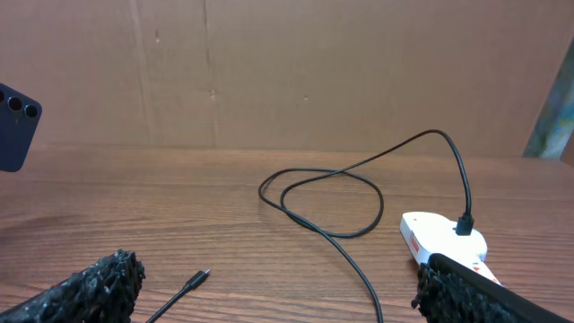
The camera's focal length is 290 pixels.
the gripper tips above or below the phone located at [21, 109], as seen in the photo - below
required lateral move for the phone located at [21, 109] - left
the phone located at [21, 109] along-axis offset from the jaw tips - 9 inches
